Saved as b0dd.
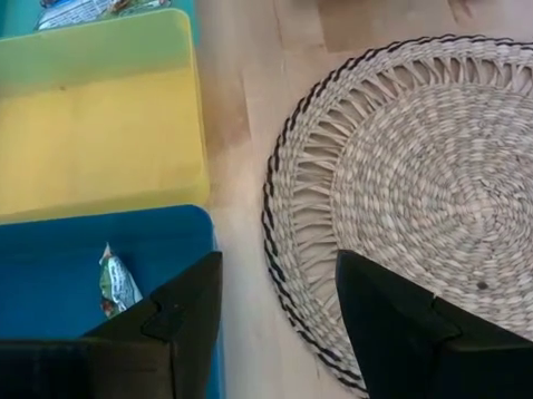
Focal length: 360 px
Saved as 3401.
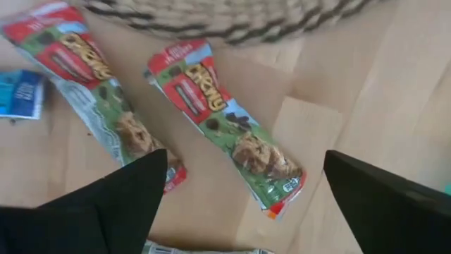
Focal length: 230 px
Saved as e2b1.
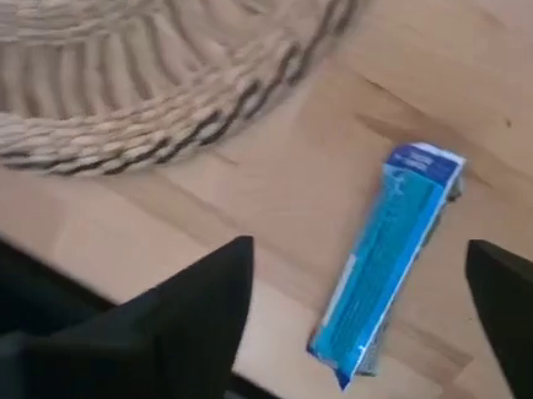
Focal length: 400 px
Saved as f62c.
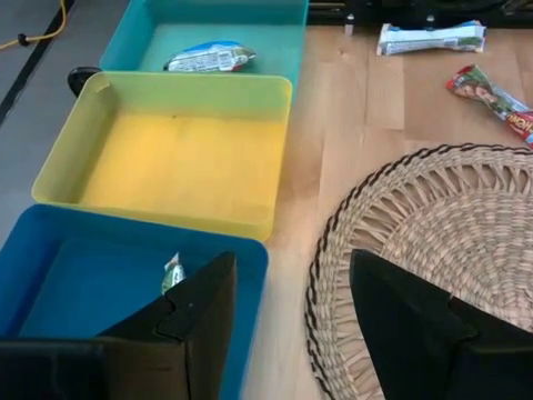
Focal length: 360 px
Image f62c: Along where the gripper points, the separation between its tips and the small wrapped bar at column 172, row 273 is 21.5 cm.
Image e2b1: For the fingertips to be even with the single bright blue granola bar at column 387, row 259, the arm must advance 5.2 cm.
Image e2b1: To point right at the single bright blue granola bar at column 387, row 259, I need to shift 1.6 cm to the right and 3.5 cm down.
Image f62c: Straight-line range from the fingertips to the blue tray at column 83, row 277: 34.7 cm.
